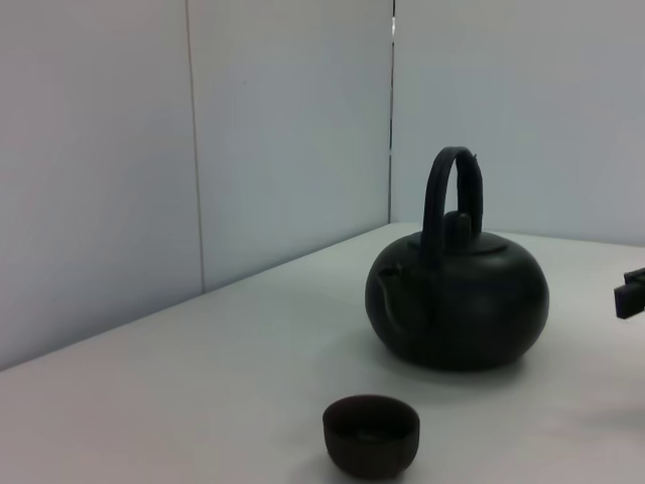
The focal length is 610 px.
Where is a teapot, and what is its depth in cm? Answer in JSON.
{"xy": [458, 294], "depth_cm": 41.6}
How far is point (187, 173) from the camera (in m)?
0.614
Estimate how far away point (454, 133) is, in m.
0.901
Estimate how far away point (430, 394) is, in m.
0.417
